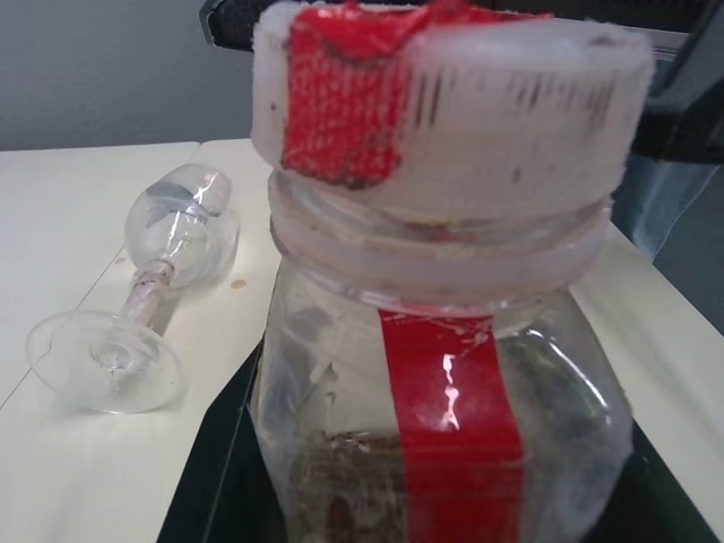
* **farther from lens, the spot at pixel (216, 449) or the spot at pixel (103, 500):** The spot at pixel (103, 500).
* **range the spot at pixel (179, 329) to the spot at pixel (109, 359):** 5 cm.
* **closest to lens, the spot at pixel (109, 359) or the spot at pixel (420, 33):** The spot at pixel (420, 33).
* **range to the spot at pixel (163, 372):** 24 cm.
